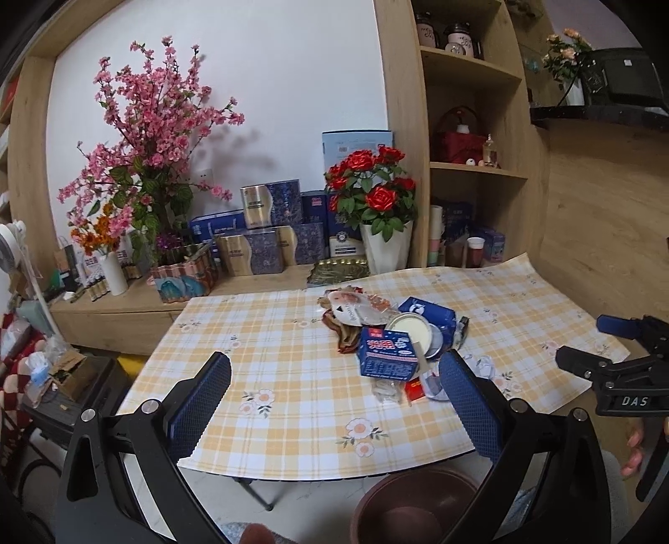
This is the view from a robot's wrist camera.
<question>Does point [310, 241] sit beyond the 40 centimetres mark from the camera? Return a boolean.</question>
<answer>True</answer>
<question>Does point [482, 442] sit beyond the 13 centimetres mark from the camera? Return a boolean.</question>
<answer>False</answer>
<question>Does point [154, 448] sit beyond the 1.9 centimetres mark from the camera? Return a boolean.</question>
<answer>True</answer>
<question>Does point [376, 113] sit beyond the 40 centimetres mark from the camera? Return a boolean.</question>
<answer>True</answer>
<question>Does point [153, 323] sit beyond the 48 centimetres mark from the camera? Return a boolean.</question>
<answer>True</answer>
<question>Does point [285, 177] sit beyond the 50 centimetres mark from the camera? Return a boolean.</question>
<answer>True</answer>
